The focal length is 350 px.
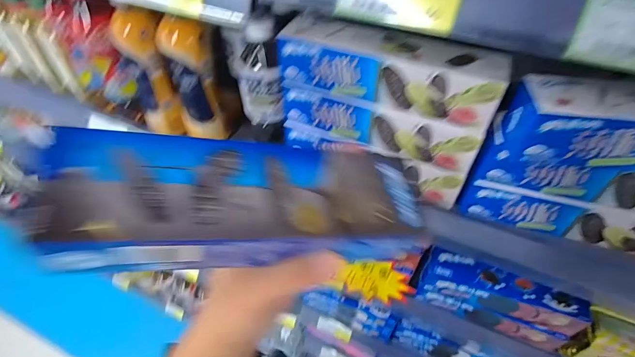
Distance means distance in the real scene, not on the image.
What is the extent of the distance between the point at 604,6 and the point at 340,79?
203 millimetres

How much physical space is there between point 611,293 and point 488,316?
0.177 m

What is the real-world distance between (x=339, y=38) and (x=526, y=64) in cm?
16.8

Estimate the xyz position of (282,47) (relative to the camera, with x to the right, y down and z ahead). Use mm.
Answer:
(-34, -130, 348)

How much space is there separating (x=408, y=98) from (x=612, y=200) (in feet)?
0.702

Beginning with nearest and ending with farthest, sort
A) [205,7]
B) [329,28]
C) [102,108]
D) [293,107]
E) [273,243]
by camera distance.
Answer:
1. [273,243]
2. [205,7]
3. [329,28]
4. [293,107]
5. [102,108]

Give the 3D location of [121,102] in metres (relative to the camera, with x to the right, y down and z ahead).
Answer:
(-0.309, -0.119, 0.556)

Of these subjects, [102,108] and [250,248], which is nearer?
[250,248]

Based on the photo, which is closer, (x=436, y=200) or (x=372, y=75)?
(x=372, y=75)

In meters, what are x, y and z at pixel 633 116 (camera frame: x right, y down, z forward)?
(0.231, -0.045, 0.257)

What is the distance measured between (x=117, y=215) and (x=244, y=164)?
5.8 centimetres

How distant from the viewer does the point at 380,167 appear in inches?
7.97

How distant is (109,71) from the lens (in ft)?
1.687

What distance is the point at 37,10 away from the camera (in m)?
0.527

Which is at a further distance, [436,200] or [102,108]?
[102,108]

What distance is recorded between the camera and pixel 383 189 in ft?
0.638

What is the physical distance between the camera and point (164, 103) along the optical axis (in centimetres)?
52.6

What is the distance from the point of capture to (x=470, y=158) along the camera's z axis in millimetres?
346

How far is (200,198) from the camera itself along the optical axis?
15.8 centimetres

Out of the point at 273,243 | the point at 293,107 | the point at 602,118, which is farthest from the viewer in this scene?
the point at 293,107

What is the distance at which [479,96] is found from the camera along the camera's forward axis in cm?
30.1

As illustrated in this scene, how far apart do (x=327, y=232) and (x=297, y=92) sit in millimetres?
238

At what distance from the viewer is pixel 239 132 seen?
573 millimetres
